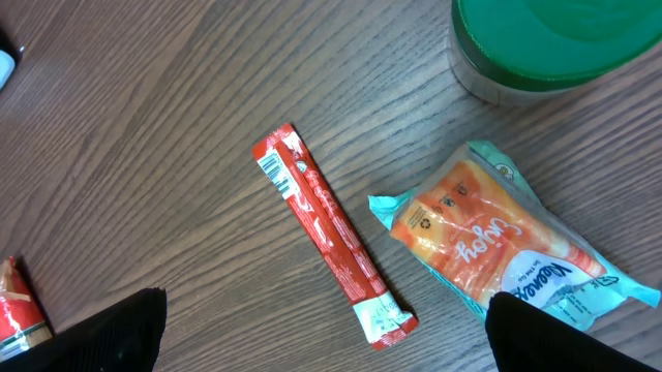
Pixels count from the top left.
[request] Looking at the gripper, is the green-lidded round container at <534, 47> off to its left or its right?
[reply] Pretty sure it's right.
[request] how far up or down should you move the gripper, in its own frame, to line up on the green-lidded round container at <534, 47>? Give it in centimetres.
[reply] It's 6.7 cm up in the gripper's frame.
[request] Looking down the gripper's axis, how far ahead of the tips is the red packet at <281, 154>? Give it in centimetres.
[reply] The red packet at <281, 154>: 13.6 cm.
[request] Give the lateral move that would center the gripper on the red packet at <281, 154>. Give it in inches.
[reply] 1.2 in to the left, more or less.
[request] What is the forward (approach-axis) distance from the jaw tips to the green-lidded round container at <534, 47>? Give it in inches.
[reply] 1.7 in in the pointing direction.
